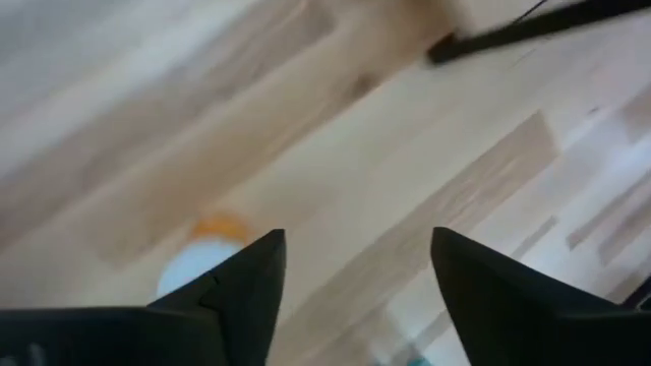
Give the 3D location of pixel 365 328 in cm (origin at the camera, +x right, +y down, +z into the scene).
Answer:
(2.7, 10.6, 24.4)

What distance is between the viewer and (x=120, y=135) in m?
0.177

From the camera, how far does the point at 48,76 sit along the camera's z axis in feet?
0.536

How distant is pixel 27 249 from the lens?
0.566 feet

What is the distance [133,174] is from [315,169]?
105 millimetres

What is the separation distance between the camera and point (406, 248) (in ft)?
0.795

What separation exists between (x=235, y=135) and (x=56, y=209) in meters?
0.102

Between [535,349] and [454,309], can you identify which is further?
[454,309]

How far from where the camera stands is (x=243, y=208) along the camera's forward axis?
202 mm

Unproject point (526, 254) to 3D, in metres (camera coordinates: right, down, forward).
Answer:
(0.170, 0.059, 0.280)

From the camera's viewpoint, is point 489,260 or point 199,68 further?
point 199,68

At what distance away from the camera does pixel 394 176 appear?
0.230 m

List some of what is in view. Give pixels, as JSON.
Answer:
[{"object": "orange bottle", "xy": [198, 255]}]

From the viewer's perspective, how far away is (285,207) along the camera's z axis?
0.690ft

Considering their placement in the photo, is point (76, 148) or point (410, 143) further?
point (410, 143)

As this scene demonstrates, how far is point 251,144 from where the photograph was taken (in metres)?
0.198

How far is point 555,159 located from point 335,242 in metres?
0.201

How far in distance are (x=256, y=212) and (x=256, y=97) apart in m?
0.070
